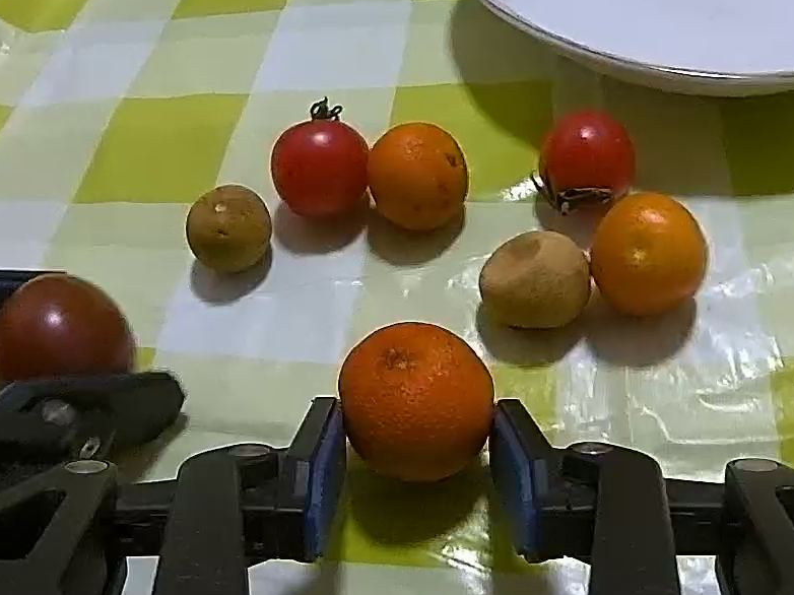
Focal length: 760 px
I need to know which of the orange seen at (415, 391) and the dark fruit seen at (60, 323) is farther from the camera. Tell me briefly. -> The dark fruit, I'd say.
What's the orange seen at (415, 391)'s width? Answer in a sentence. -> It's about 2.8 centimetres across.
